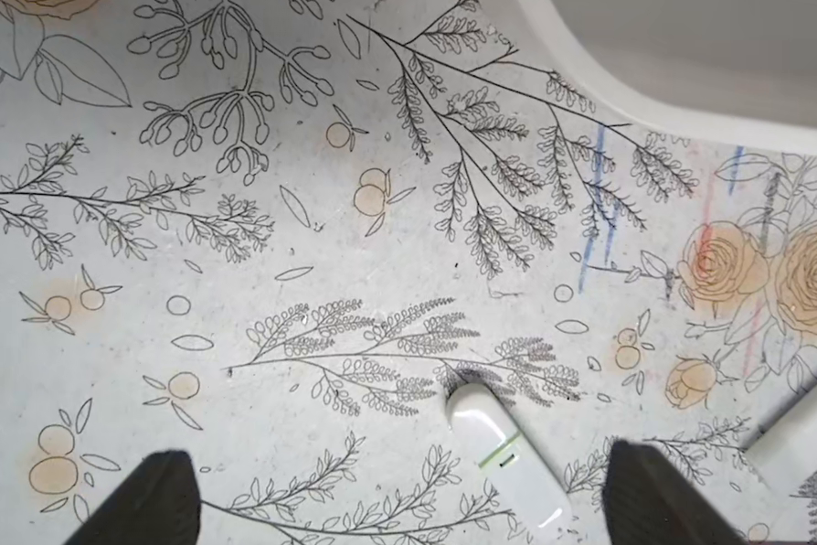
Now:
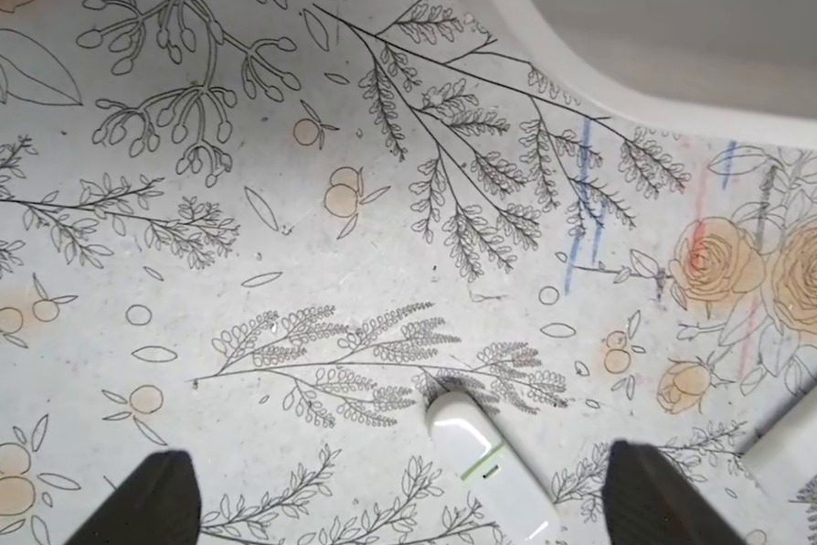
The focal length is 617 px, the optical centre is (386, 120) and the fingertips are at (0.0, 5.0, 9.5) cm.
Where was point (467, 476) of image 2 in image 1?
[484, 464]
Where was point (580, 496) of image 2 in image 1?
[591, 487]
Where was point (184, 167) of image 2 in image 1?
[223, 166]
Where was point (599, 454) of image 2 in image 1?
[607, 447]
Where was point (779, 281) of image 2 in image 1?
[782, 283]
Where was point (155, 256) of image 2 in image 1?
[195, 250]
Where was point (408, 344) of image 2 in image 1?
[430, 337]
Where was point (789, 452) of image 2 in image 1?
[791, 448]
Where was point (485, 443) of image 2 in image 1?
[501, 434]
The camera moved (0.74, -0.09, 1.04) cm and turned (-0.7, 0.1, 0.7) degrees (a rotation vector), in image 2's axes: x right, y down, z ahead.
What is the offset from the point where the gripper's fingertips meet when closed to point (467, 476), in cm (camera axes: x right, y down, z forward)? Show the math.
In image 1: (484, 464)
Lens distortion: small
Without the rotation = (484, 464) rotated by (0.7, -0.1, -0.7) degrees = (486, 453)
Parallax in y = 453 - 476 = -23 px
Pixels from centre = 453 - 120 = 333 px
Depth = (focal length · move down - pixels from centre · move ahead) / parallax = (617 · (-0.09) - 333 · 1.04) / (-23) = (-55.53 - 346.32) / (-23) = -401.85 / (-23) = 17.5 cm
Right of the camera ≈ 2.3 cm
Down from the camera ≈ 9.4 cm
Offset = (right, down, depth) - fingertips = (2.3, 9.4, 17.5) - (0.0, 5.0, 9.5) = (2.3, 4.4, 8.0) cm
Between the fingers? no
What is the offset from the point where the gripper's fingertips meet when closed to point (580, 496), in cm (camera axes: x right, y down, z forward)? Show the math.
In image 1: (591, 487)
Lens distortion: small
Without the rotation = (591, 487) rotated by (0.7, -0.1, -0.7) degrees = (593, 474)
Parallax in y = 474 - 496 = -22 px
Pixels from centre = 474 - 120 = 354 px
Depth = (focal length · move down - pixels from centre · move ahead) / parallax = (617 · (-0.09) - 354 · 1.04) / (-22) = (-55.53 - 368.16) / (-22) = -423.69 / (-22) = 19.3 cm
Right of the camera ≈ 6.1 cm
Down from the camera ≈ 11.0 cm
Offset = (right, down, depth) - fingertips = (6.1, 11.0, 19.3) - (0.0, 5.0, 9.5) = (6.1, 6.0, 9.8) cm
Between the fingers? no
